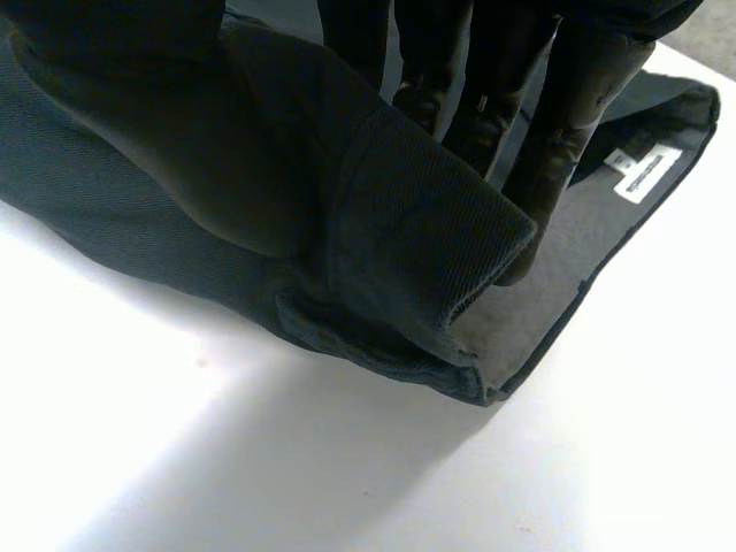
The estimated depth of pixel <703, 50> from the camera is 57.8 cm.
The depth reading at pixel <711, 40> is 57.0 cm.
